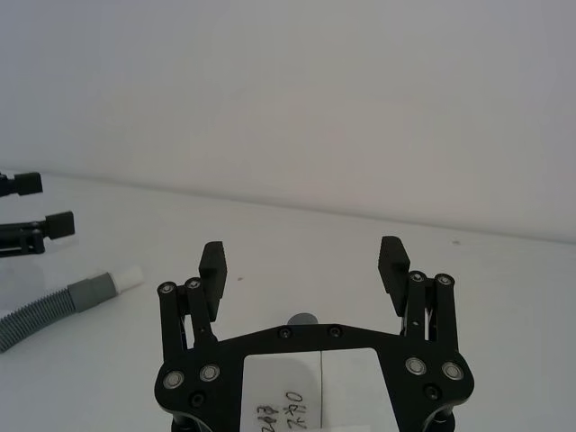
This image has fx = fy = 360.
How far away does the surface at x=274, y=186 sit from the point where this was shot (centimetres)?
~51.4 centimetres
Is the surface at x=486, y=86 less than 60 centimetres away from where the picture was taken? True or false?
true
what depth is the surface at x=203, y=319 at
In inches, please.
~5.3 inches
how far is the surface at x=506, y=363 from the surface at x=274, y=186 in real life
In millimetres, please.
~343 millimetres
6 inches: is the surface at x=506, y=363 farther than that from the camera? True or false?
true
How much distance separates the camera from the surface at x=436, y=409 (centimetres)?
~9.7 centimetres
